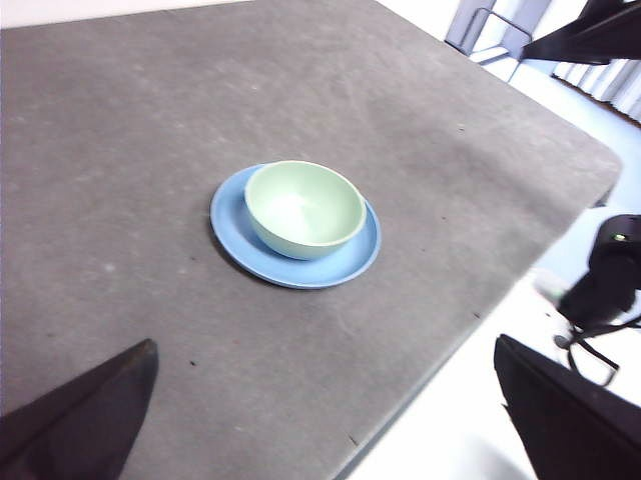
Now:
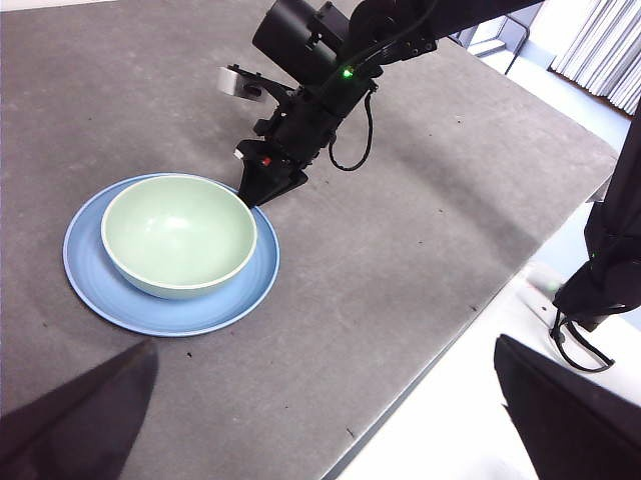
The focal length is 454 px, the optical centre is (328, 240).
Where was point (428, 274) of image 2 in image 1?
[431, 282]
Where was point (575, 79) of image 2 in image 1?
[578, 85]
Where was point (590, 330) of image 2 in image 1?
[594, 337]
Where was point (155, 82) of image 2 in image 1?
[161, 94]
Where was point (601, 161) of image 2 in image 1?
[604, 167]
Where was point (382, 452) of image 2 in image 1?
[385, 460]
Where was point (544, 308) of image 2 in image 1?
[548, 314]
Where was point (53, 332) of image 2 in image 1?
[60, 341]
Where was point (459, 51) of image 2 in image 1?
[461, 59]
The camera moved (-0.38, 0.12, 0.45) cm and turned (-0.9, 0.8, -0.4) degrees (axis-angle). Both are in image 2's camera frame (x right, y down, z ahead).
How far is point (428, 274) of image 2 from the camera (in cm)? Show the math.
Match in image 1: (431, 282)
Lens distortion: small
Without the rotation = (431, 282) rotated by (0.9, -0.8, 0.4) degrees = (424, 275)
Parallax in x = 424 - 428 = -4 px, too small to triangulate
Depth by eye ≈ 55.0 cm
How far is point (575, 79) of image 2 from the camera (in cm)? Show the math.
Match in image 1: (578, 85)
Lens distortion: small
Without the rotation = (578, 85) rotated by (0.9, -0.8, 0.4) degrees = (572, 80)
Parallax in x = 572 - 575 = -3 px, too small to triangulate
Depth by eye ≈ 318.7 cm
